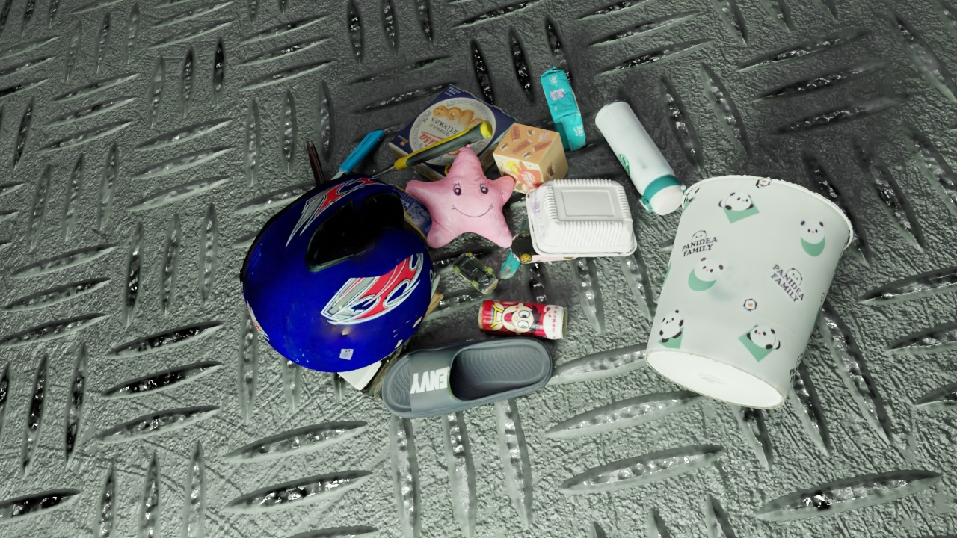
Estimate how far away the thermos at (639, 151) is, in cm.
117.1
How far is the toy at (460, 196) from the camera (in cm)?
115.6
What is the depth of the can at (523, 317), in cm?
107.7
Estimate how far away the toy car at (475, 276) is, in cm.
115.0
